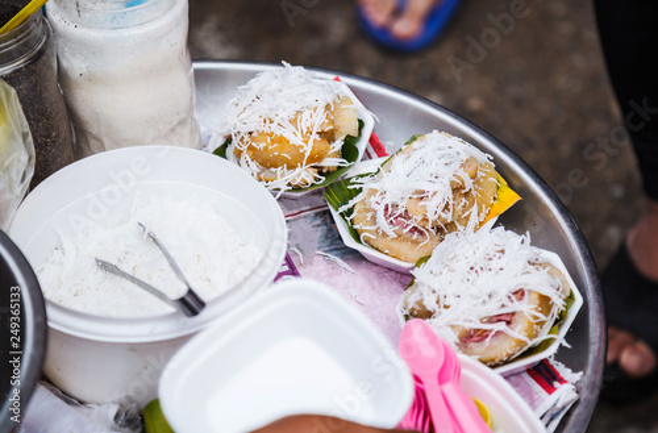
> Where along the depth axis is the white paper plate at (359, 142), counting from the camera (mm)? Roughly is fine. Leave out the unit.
813
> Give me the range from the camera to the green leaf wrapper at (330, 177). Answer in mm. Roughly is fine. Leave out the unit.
789
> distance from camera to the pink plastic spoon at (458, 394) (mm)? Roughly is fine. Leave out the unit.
603
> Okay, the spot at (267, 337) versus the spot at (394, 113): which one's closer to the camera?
spot at (267, 337)
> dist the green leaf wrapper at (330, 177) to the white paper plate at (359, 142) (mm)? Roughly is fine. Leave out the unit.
44
